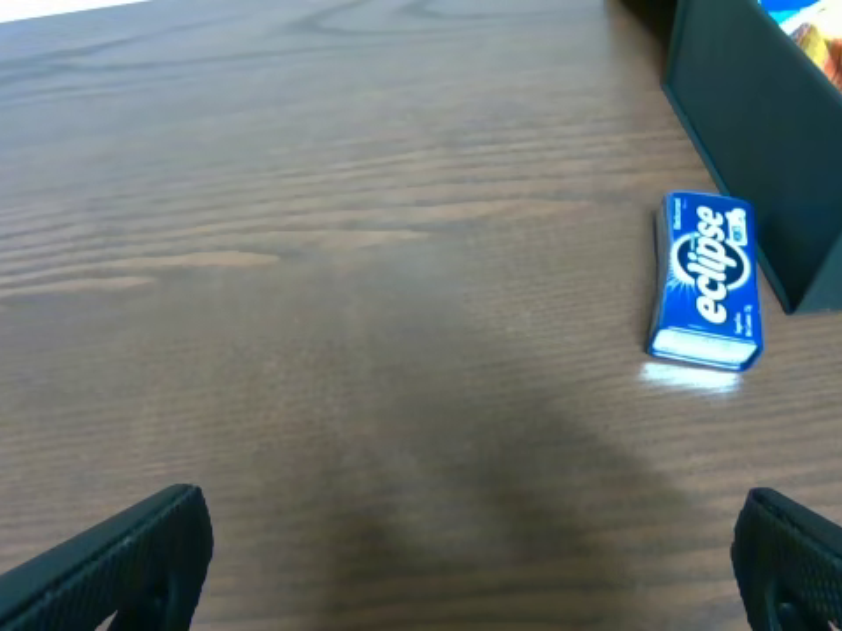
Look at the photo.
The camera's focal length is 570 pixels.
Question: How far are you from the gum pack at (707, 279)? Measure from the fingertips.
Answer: ~165 millimetres

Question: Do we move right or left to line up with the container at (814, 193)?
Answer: Right

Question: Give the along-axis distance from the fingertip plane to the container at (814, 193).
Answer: ~141 millimetres

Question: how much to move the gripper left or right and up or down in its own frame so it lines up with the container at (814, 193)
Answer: Right by 131 millimetres; up by 20 millimetres

